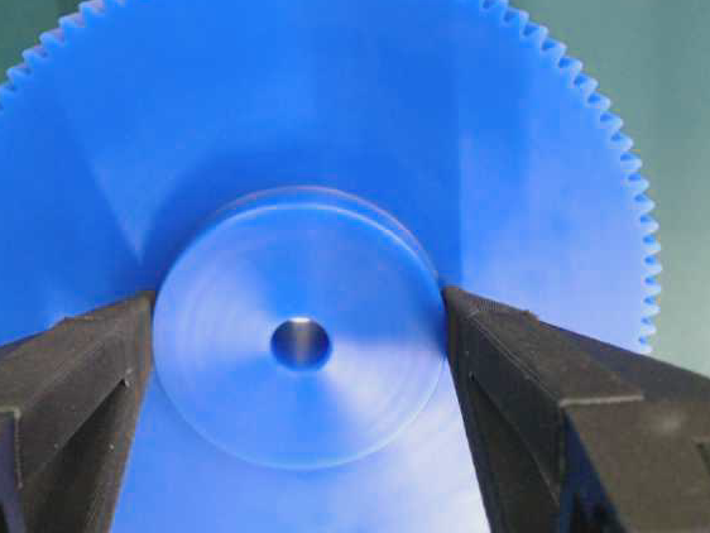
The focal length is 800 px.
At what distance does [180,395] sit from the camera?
6.53 inches

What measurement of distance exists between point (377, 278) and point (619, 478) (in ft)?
0.257

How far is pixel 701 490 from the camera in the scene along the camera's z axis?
0.088 metres

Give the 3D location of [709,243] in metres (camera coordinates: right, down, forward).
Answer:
(0.133, -0.009, 0.306)

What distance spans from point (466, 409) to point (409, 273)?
30 mm

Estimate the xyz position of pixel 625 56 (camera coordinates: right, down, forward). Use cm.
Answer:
(9.6, -7.4, 28.7)

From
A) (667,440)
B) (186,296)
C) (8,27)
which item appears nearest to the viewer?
(667,440)

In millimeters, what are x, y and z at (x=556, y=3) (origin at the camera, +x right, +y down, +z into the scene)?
(70, -92, 282)

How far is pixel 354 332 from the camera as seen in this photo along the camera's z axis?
0.164 meters

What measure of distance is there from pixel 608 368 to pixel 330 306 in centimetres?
6.5

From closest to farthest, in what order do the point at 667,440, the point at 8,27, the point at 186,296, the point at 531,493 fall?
the point at 667,440
the point at 531,493
the point at 186,296
the point at 8,27

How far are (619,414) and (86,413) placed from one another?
8.0 cm

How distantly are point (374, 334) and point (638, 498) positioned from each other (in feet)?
0.267

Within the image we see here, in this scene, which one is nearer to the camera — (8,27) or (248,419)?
(248,419)

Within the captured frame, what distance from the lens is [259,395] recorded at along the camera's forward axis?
0.167m

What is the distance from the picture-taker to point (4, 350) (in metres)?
0.122

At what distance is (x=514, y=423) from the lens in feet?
0.390

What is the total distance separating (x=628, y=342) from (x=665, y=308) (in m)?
0.135

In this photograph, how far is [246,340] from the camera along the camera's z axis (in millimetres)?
163

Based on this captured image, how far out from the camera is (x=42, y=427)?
4.20 inches

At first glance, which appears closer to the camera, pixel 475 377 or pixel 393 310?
pixel 475 377

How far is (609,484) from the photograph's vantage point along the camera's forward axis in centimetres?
8.9
